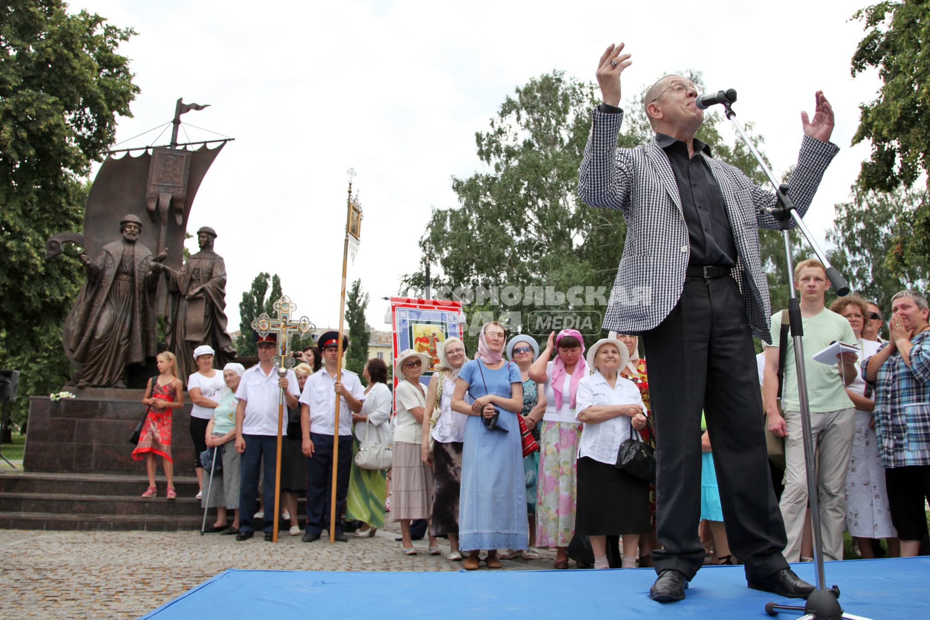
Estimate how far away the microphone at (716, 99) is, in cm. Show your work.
Edge pixels: (695, 103), (736, 95)
True span across the view ≈ 15.8 cm
Span in the image = √((736 − 695)² + (103 − 95)²) = 42 px
Focal length ≈ 760 px
Depth = focal length × true span / span in the image = 760 × 15.8 / 42 = 285.9 cm
